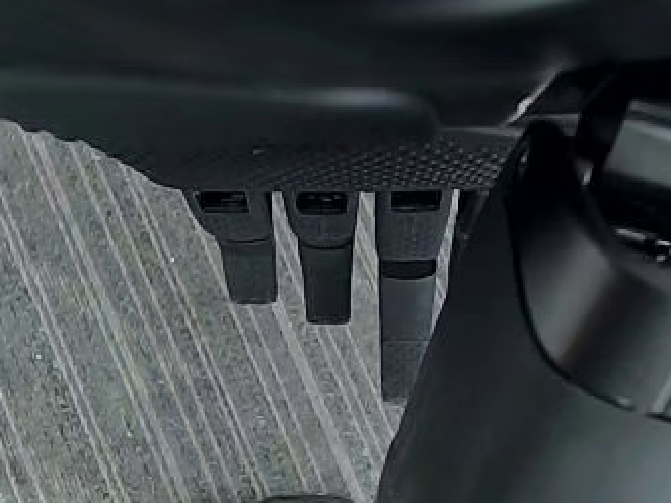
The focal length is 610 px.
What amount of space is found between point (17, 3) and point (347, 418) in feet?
1.89

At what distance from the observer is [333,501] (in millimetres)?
570

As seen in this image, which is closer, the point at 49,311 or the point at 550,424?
the point at 550,424

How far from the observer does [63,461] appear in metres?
0.55

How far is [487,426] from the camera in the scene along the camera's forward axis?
74 mm

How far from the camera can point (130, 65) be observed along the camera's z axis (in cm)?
6.6

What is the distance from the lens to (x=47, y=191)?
604 mm

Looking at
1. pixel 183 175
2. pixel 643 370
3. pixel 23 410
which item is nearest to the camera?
pixel 643 370

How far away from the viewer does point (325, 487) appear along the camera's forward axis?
58.1 centimetres

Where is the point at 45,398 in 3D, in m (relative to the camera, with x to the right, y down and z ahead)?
(-0.258, 0.133, 0.559)

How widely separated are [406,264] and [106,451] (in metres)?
0.50

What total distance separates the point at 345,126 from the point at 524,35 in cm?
2.3

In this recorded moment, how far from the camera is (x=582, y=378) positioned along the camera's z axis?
65 millimetres

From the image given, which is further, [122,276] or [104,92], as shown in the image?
[122,276]

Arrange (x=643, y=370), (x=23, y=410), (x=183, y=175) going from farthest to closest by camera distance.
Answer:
1. (x=23, y=410)
2. (x=183, y=175)
3. (x=643, y=370)

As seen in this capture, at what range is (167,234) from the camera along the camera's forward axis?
2.016 feet

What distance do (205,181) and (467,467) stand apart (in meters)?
0.06

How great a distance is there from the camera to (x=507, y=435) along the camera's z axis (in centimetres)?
7.2

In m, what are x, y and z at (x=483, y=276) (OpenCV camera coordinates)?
(0.018, 0.003, 0.074)

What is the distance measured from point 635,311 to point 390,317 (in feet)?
0.35

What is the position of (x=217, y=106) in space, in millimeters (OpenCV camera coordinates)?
(-13, -16, 71)
